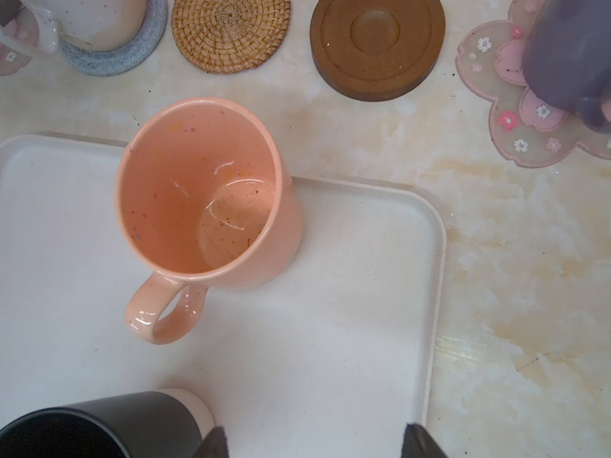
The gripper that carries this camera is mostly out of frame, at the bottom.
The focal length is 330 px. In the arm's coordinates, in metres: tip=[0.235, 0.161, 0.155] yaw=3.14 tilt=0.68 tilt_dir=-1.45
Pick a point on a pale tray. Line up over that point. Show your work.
Pale tray: at (305, 356)
Where the gripper would land: (333, 382)
Error right in the picture ≈ -0.020 m
Error up in the picture ≈ 0.016 m
Picture right, in the arm's axes = (cos(yaw), sin(yaw)) = (cos(3.14), sin(3.14)) = (-1.000, 0.002)
Picture up, in the arm's axes = (-sin(yaw), cos(yaw)) = (-0.002, -1.000)
Move = error right · picture right + error up · picture up = -0.020 · (-1.000, 0.002) + 0.016 · (-0.002, -1.000) = (0.020, -0.016) m
Goal = tip + move = (0.235, 0.161) + (0.020, -0.016) = (0.255, 0.145) m
Distance to move = √(0.020² + (-0.016)²) = 0.026 m
Lined up to begin with (within 0.02 m)? 0.026 ≥ 0.02, so no
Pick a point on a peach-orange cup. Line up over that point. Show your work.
Peach-orange cup: at (210, 222)
Where the gripper would land: (333, 382)
Error right in the picture ≈ -0.093 m
Error up in the picture ≈ 0.109 m
Picture right, in the arm's axes = (cos(yaw), sin(yaw)) = (cos(3.14), sin(3.14)) = (-1.000, 0.002)
Picture up, in the arm's axes = (-sin(yaw), cos(yaw)) = (-0.002, -1.000)
Move = error right · picture right + error up · picture up = -0.093 · (-1.000, 0.002) + 0.109 · (-0.002, -1.000) = (0.093, -0.109) m
Goal = tip + move = (0.235, 0.161) + (0.093, -0.109) = (0.328, 0.052) m
Distance to move = √(0.093² + (-0.109)²) = 0.143 m
Lined up to begin with (within 0.02 m)? 0.143 ≥ 0.02, so no
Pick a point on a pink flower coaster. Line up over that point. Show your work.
Pink flower coaster: at (537, 132)
Where the gripper would land: (333, 382)
Error right in the picture ≈ 0.157 m
Error up in the picture ≈ 0.173 m
Picture right, in the arm's axes = (cos(yaw), sin(yaw)) = (cos(3.14), sin(3.14)) = (-1.000, 0.002)
Picture up, in the arm's axes = (-sin(yaw), cos(yaw)) = (-0.002, -1.000)
Move = error right · picture right + error up · picture up = 0.157 · (-1.000, 0.002) + 0.173 · (-0.002, -1.000) = (-0.157, -0.173) m
Goal = tip + move = (0.235, 0.161) + (-0.157, -0.173) = (0.078, -0.012) m
Distance to move = √((-0.157)² + (-0.173)²) = 0.234 m
Lined up to begin with (within 0.02 m)? 0.234 ≥ 0.02, so no
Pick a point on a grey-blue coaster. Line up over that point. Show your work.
Grey-blue coaster: at (112, 62)
Where the gripper would land: (333, 382)
Error right in the picture ≈ -0.200 m
Error up in the picture ≈ 0.256 m
Picture right, in the arm's axes = (cos(yaw), sin(yaw)) = (cos(3.14), sin(3.14)) = (-1.000, 0.002)
Picture up, in the arm's axes = (-sin(yaw), cos(yaw)) = (-0.002, -1.000)
Move = error right · picture right + error up · picture up = -0.200 · (-1.000, 0.002) + 0.256 · (-0.002, -1.000) = (0.199, -0.256) m
Goal = tip + move = (0.235, 0.161) + (0.199, -0.256) = (0.434, -0.095) m
Distance to move = √(0.199² + (-0.256)²) = 0.324 m
Lined up to begin with (within 0.02 m)? 0.324 ≥ 0.02, so no
